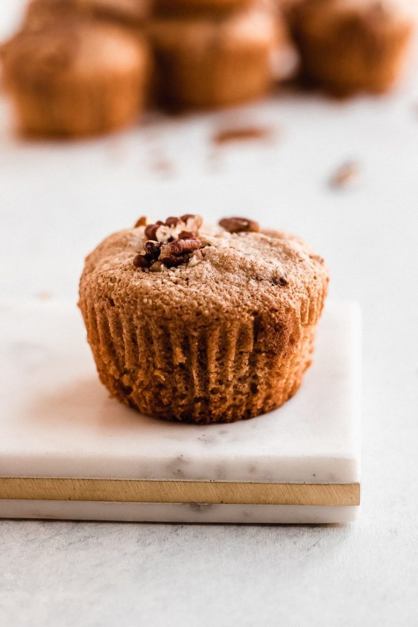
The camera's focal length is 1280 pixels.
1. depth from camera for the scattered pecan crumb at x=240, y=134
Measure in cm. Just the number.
67.0
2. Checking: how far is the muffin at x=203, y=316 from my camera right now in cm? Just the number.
34.6
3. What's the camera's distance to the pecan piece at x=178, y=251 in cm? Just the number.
36.0
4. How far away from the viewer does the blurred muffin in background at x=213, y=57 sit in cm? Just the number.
66.3
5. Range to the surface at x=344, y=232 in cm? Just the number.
55.1
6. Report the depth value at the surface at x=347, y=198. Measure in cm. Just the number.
58.6
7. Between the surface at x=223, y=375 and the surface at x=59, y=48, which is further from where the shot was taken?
surface at x=59, y=48
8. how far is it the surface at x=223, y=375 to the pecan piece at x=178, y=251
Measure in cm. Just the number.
3.7
